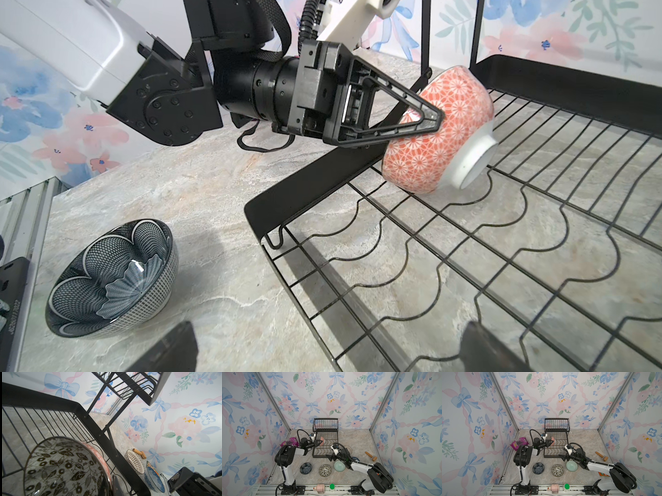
vertical offset of the pink-red bowl at (448, 147) from the tool axis in the end effector's frame in millimetres? A rough figure will do.
10 millimetres up
Across and up/down, how far is the dish rack at (598, 91) from where the TCP is pointing in millimetres? A rough figure will do.
303 millimetres to the right / 27 millimetres up
Forward gap along the approach axis between gripper tips and the pink-red bowl at (448, 147) in millimetres? A rough figure will do.
145 millimetres
Do we move right or left to line up with the pink-red bowl at (448, 147)?
right
How far is the dish rack at (598, 91) in front of your fingers, counting only the direction they point in millimetres? A rough figure will do.
268 millimetres
